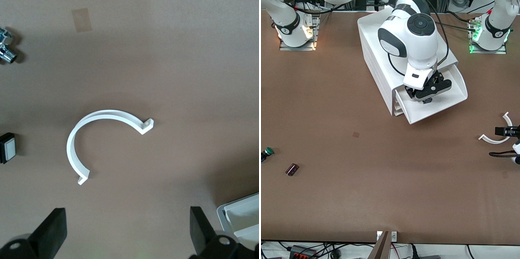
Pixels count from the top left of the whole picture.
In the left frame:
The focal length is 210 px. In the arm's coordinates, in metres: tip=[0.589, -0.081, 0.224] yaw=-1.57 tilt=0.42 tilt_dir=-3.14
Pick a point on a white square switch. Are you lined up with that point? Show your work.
White square switch: pixel (0, 148)
Spot straight below the gripper: (135, 104)
Error right in the picture ≈ -0.241 m
Error up in the picture ≈ -0.066 m
Picture right, in the arm's axes = (cos(yaw), sin(yaw)) = (cos(-1.57), sin(-1.57)) = (0.001, -1.000)
Picture up, in the arm's axes = (-sin(yaw), cos(yaw)) = (1.000, 0.001)
Move = error right × picture right + error up × picture up = -0.241 × (0.001, -1.000) + (-0.066) × (1.000, 0.001) = (-0.066, 0.241) m
Target = tip + move = (0.589, -0.081) + (-0.066, 0.241) = (0.523, 0.160) m
Length of the move = √((-0.066)² + 0.241²) = 0.250 m
Lined up (within 0.02 m)? 0.250 ≥ 0.02, so no
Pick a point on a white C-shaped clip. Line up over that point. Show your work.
White C-shaped clip: pixel (71, 143)
Spot straight below the gripper: (135, 104)
Error right in the picture ≈ -0.121 m
Error up in the picture ≈ -0.070 m
Picture right, in the arm's axes = (cos(yaw), sin(yaw)) = (cos(-1.57), sin(-1.57)) = (0.001, -1.000)
Picture up, in the arm's axes = (-sin(yaw), cos(yaw)) = (1.000, 0.001)
Move = error right × picture right + error up × picture up = -0.121 × (0.001, -1.000) + (-0.070) × (1.000, 0.001) = (-0.070, 0.121) m
Target = tip + move = (0.589, -0.081) + (-0.070, 0.121) = (0.519, 0.040) m
Length of the move = √((-0.070)² + 0.121²) = 0.140 m
Lined up already (within 0.02 m)? 0.140 ≥ 0.02, so no
